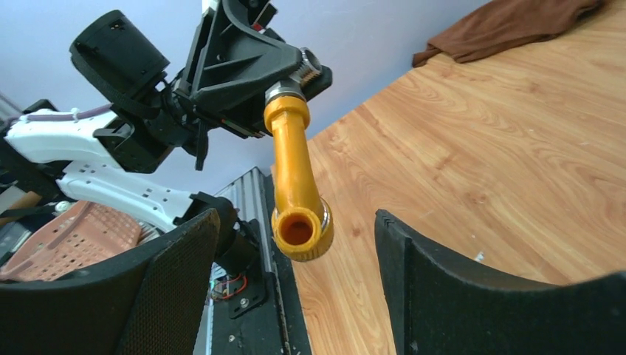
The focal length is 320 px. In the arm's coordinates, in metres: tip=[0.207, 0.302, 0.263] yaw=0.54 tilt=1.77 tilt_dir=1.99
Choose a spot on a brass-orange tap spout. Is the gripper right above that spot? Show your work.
Brass-orange tap spout: at (294, 170)
Where the gripper would land: (297, 217)
Error right in the image ≈ 0.005 m
Error up in the image ≈ 0.020 m
Image right, in the arm's axes = (cos(yaw), sin(yaw)) = (cos(0.54), sin(0.54)) = (0.858, 0.514)
Image up, in the arm's axes = (-sin(yaw), cos(yaw)) = (-0.514, 0.858)
Move = error right × image right + error up × image up = 0.005 × (0.858, 0.514) + 0.020 × (-0.514, 0.858) = (-0.006, 0.020) m
Goal = tip + move = (0.207, 0.302) + (-0.006, 0.020) = (0.201, 0.322) m
Distance to move = √((-0.006)² + 0.020²) = 0.021 m
Lined up (within 0.02 m)? 0.021 ≥ 0.02, so no
